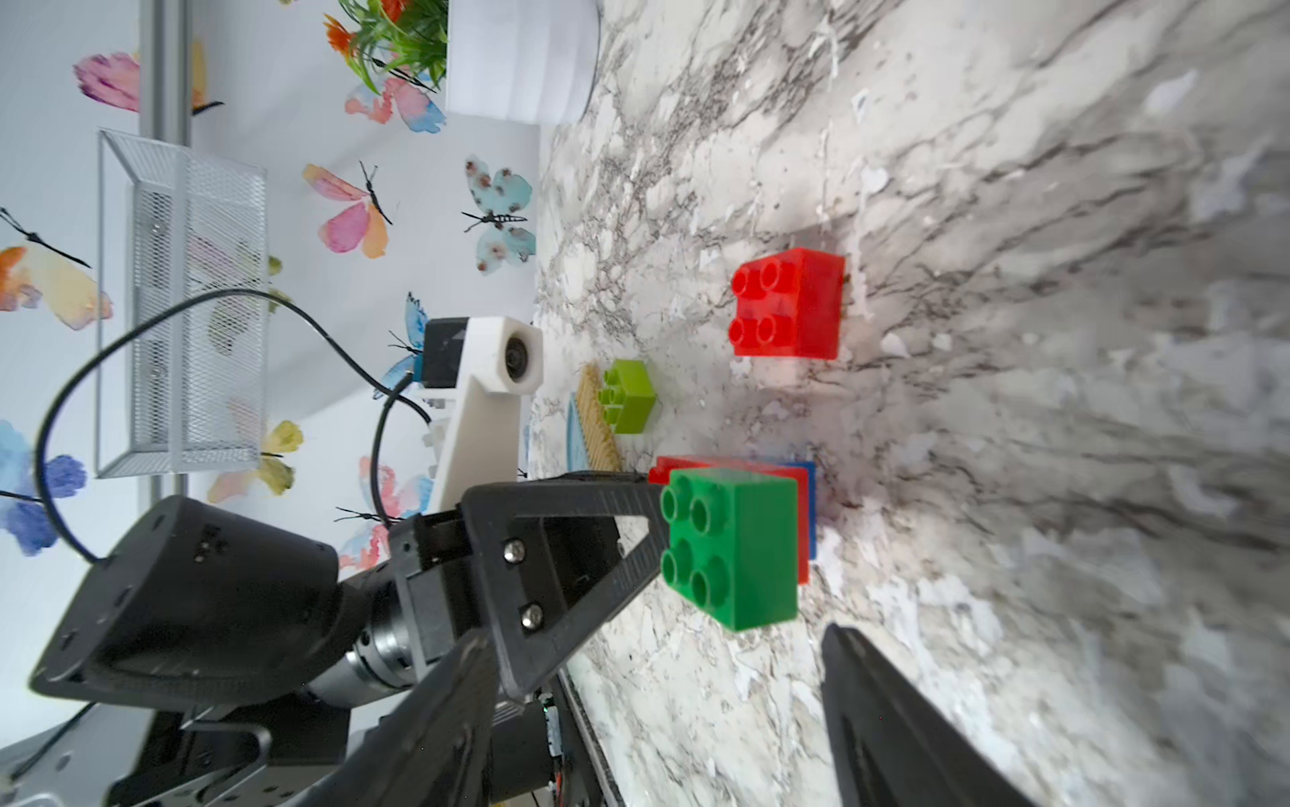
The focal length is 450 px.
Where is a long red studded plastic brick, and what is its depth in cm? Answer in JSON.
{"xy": [786, 287], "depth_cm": 14.3}
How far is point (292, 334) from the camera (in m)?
0.572
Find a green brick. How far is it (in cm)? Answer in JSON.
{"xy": [727, 564], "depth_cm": 10.5}
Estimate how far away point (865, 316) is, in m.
0.139
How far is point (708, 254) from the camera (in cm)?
22.1
